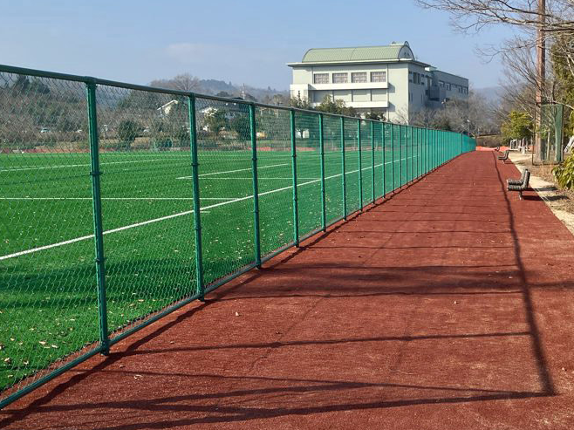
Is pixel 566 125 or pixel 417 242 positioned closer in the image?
pixel 566 125

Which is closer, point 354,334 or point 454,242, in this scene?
point 354,334

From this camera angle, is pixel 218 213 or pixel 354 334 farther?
pixel 218 213

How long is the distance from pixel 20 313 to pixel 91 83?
3.12 m

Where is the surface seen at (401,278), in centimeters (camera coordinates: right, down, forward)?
(148, 82, 1072)

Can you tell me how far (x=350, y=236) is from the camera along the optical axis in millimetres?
15099

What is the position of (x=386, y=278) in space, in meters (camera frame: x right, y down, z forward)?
(1.29, 0.82, 10.74)

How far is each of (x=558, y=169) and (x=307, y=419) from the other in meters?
3.27

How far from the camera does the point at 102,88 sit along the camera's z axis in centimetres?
698

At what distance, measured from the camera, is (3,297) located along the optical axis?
9515 millimetres

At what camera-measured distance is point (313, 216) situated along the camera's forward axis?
17567mm

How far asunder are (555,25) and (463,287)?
5362 millimetres

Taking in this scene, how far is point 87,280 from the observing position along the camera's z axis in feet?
34.5

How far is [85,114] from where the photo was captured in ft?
23.4

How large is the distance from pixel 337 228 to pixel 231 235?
2403 millimetres

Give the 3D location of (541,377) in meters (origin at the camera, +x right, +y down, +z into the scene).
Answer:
(1.97, 1.26, 6.27)

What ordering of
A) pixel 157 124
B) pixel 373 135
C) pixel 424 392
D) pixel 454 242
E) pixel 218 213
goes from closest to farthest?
pixel 424 392, pixel 157 124, pixel 454 242, pixel 218 213, pixel 373 135

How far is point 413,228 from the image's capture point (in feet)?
54.2

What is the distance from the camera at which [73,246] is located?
1356 centimetres

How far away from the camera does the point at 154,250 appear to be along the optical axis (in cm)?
1304

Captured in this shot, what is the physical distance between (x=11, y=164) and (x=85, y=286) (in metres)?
1.59

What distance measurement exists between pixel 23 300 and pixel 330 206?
32.7 feet

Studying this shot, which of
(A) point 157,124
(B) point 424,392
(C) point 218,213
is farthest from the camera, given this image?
(C) point 218,213
